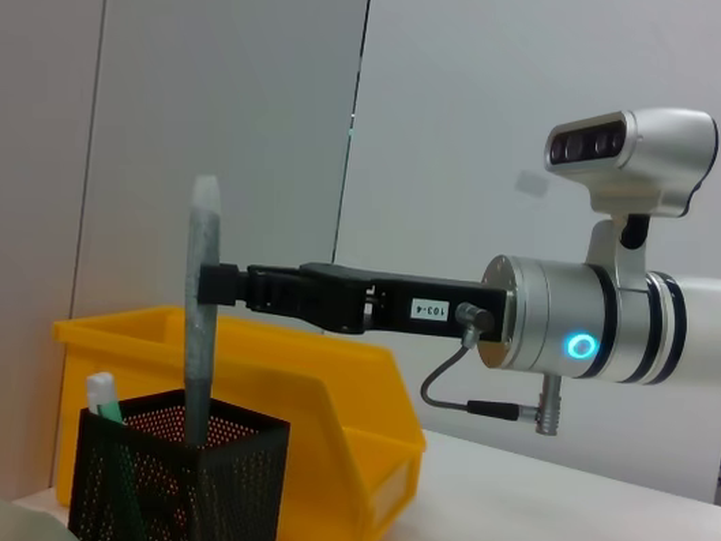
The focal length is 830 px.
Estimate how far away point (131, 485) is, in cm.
36.3
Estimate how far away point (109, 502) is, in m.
0.37
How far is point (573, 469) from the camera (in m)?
0.78
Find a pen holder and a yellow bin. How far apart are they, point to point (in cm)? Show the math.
Pen holder: pixel (165, 508), depth ≈ 35.3 cm
Yellow bin: pixel (368, 419), depth ≈ 58.0 cm
Offset in the image plane ≈ 10.9 cm
Depth offset = 58.0 - 35.3 = 22.7 cm
Straight-line distance = √(offset in the image plane² + depth offset²) = √(10.9² + 22.7²) = 25.2 cm
